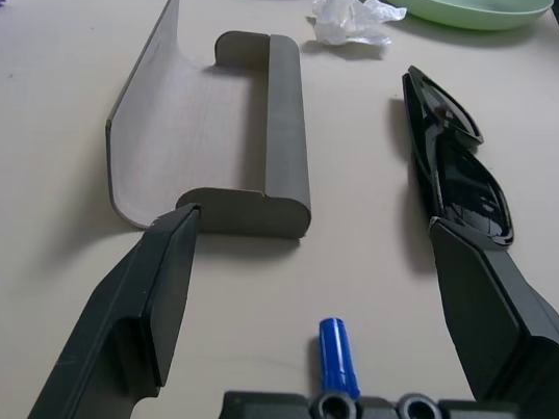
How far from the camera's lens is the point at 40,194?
0.635 ft

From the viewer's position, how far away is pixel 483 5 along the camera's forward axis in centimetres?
44.0

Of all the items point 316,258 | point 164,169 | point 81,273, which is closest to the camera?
point 81,273

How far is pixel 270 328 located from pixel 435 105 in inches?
6.88

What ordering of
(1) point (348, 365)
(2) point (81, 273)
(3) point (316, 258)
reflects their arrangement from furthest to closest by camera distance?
(3) point (316, 258) → (2) point (81, 273) → (1) point (348, 365)

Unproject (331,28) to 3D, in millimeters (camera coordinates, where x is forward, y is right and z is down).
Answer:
(324, 41, -144)

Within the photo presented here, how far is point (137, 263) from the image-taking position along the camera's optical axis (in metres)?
0.09

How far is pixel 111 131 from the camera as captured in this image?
5.95 inches

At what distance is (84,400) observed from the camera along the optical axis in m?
0.06

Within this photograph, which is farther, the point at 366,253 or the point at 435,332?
the point at 366,253

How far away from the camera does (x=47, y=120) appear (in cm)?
23.1

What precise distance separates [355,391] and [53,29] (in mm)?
322

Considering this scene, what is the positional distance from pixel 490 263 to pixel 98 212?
0.541 feet

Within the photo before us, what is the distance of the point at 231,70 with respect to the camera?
288 mm

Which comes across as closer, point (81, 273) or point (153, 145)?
point (81, 273)

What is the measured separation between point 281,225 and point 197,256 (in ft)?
0.13

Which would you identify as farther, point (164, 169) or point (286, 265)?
point (164, 169)

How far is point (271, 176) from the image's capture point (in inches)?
7.12

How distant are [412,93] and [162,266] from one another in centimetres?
22.1

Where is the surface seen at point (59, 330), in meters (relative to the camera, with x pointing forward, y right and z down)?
(0.151, -0.081, 0.045)

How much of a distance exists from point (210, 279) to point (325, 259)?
0.05 meters

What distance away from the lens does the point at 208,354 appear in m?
0.15

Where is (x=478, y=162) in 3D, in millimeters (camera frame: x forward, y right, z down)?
(229, 112, -26)
